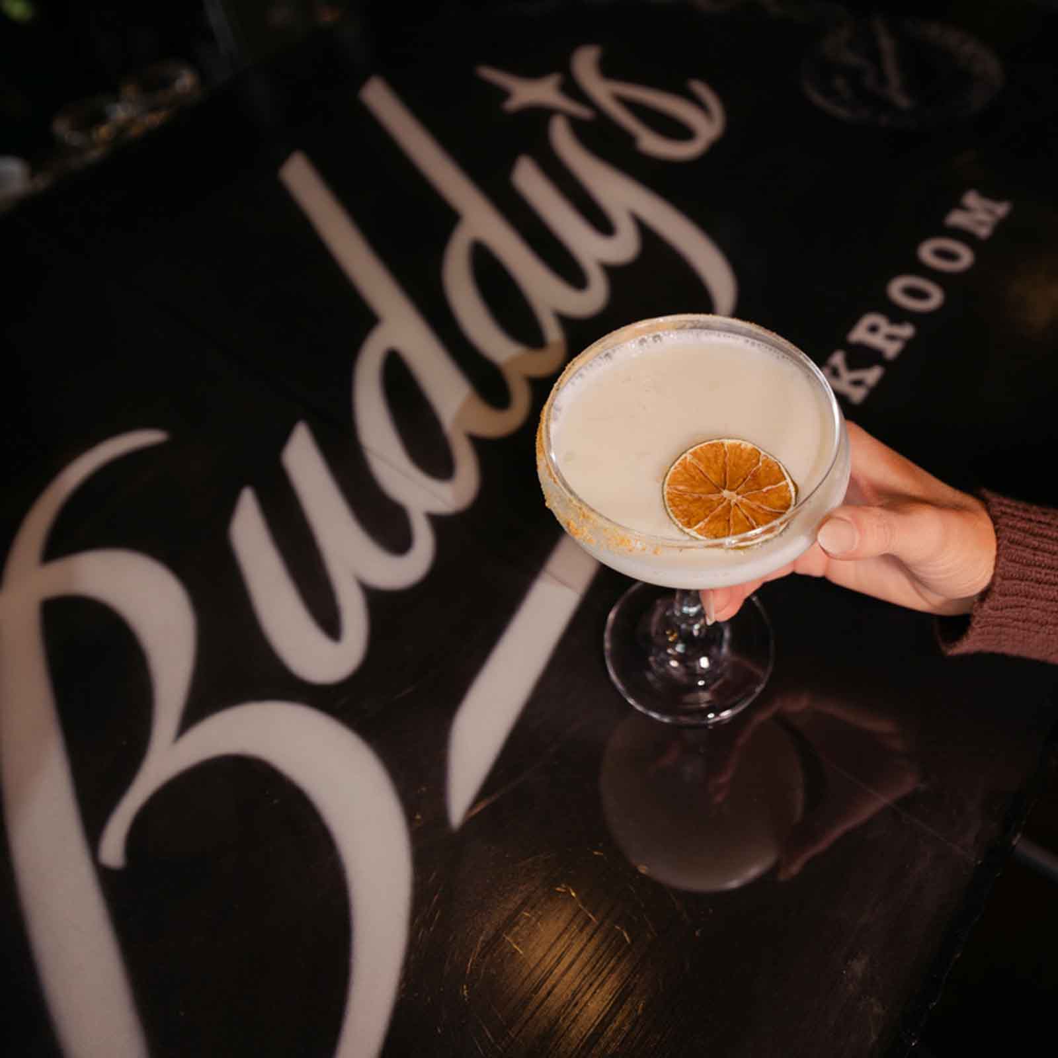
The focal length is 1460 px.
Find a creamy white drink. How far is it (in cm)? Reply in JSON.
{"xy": [671, 418], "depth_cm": 46.9}
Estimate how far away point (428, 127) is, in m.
0.684
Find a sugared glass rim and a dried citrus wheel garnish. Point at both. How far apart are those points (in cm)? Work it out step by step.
Sugared glass rim: pixel (691, 325), depth ≈ 48.6 cm
Dried citrus wheel garnish: pixel (726, 489), depth ≈ 44.7 cm
Gap across the image ≈ 5.6 cm
Depth gap = 48.6 - 44.7 = 3.9 cm
Straight-line distance = sqrt(gap across the image^2 + depth gap^2) = sqrt(5.6^2 + 3.9^2) = 6.8 cm
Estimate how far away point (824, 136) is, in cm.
65.4
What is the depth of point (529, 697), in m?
0.499
